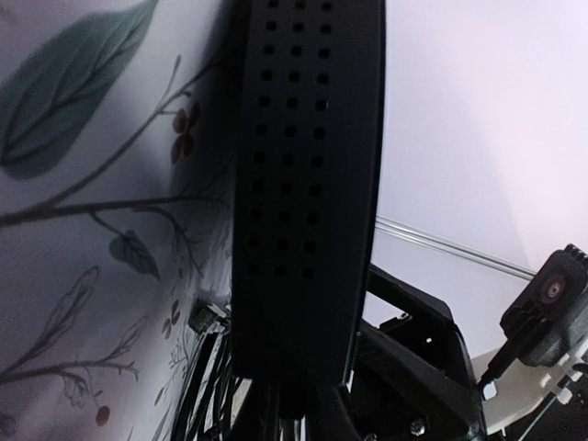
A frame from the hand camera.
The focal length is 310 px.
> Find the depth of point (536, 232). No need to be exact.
About 65cm
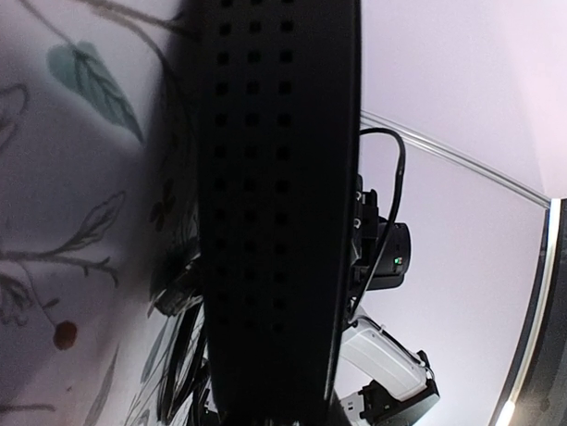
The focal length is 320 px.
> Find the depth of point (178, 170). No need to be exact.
About 9cm
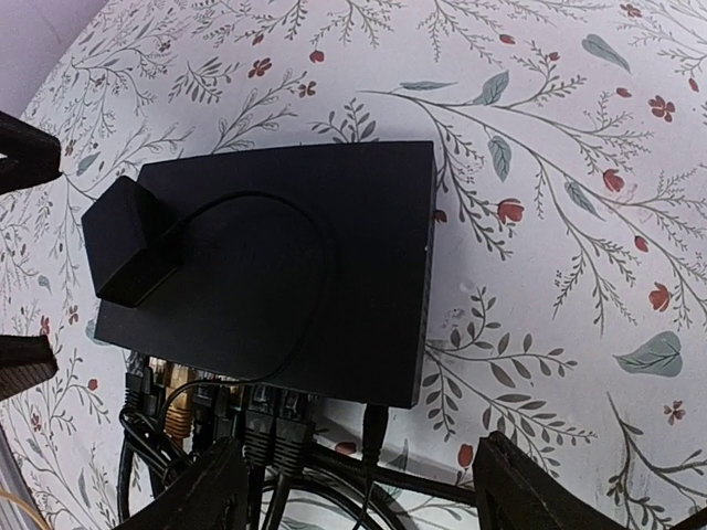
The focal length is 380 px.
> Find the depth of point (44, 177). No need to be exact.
About 9cm
